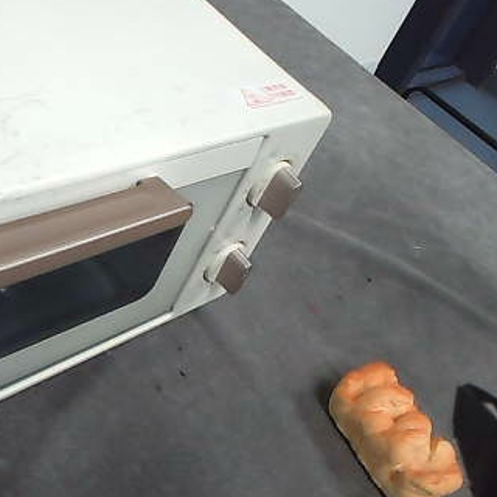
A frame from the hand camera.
| viewer distance to the bread | 48.8 centimeters |
| the bread sideways correction | 13.3 centimeters right |
| wrist cam up-down from the gripper's centerline to the bread | 22.5 centimeters down |
